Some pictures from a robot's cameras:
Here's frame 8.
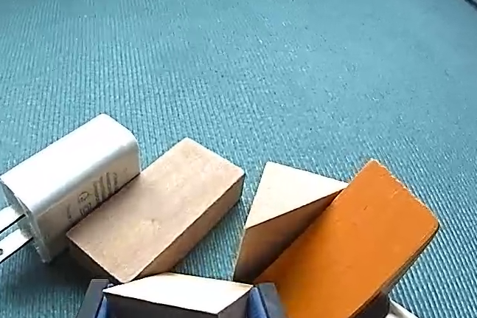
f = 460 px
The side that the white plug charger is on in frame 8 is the left.
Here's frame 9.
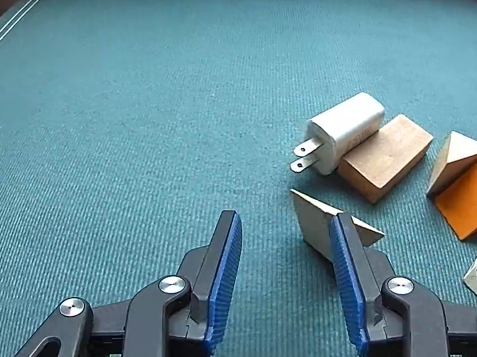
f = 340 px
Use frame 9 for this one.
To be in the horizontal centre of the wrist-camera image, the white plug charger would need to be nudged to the left.
